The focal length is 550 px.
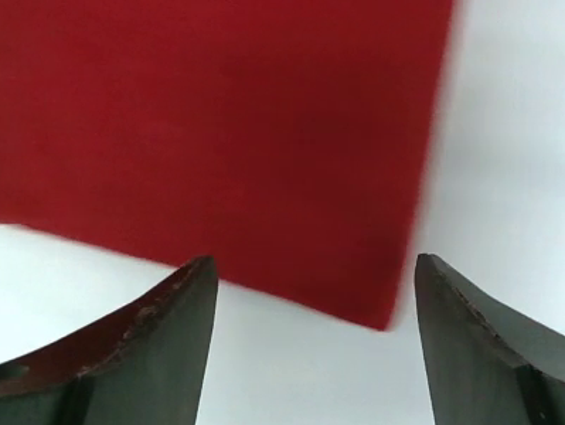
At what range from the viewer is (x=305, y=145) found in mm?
164

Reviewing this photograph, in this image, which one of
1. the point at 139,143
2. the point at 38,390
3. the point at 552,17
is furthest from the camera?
the point at 139,143

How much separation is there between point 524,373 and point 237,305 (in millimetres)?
144

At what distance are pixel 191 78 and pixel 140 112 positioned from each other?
0.074 feet

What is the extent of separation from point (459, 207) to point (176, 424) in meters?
0.101

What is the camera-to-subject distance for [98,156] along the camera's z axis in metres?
0.193

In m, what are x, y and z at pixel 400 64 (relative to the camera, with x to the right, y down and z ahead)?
(0.032, -0.040, 0.146)

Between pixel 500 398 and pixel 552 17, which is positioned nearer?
pixel 500 398

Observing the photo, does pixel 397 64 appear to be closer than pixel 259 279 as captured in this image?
Yes

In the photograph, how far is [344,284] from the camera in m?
0.178

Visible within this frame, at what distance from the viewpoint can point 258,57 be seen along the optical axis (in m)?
0.159

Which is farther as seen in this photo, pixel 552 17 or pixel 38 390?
pixel 552 17

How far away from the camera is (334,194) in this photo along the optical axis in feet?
0.549

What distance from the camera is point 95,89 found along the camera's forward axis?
0.600 ft

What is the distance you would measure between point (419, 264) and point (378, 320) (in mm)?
35

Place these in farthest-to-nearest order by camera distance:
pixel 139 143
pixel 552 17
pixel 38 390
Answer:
pixel 139 143
pixel 552 17
pixel 38 390

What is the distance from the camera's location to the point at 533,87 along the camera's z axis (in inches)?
5.73

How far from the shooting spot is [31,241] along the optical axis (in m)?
0.231

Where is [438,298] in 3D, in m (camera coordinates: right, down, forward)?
(0.035, 0.019, 0.123)

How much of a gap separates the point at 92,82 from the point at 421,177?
109 millimetres

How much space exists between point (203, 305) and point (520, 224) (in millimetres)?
96

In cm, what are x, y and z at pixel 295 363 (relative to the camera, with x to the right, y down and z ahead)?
(0.5, 5.7, 20.9)

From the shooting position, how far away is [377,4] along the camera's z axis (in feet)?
0.468
